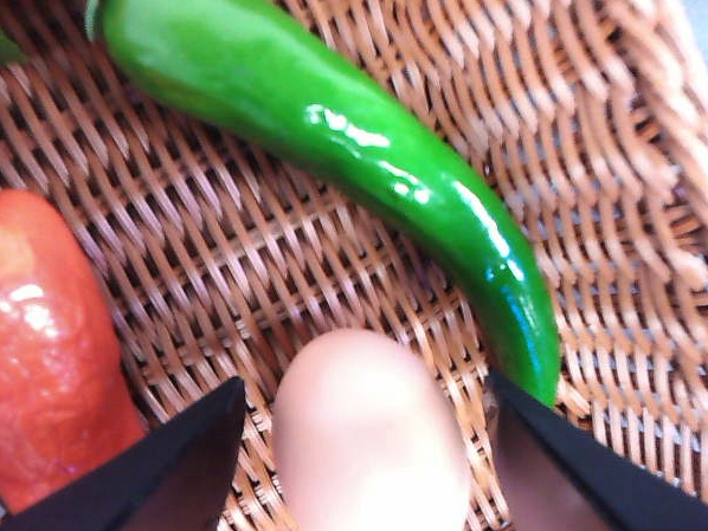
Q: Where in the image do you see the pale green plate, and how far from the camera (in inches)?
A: I'd need a view that shows the pale green plate, and this one doesn't.
Q: the spot at pixel (x=637, y=296) or the red vegetable nearer to camera
A: That's the red vegetable.
Q: Of the basket floor at pixel (x=333, y=260) and the spot at pixel (x=250, y=37), which has the smaller depth?
A: The spot at pixel (x=250, y=37).
Q: Give a pixel on the egg, and its distance along the optical axis in inches.
A: (x=369, y=436), 4.5 inches
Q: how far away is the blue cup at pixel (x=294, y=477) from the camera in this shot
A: I can't spot any blue cup.
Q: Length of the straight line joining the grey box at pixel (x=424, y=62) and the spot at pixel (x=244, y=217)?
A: I can't spot any grey box.
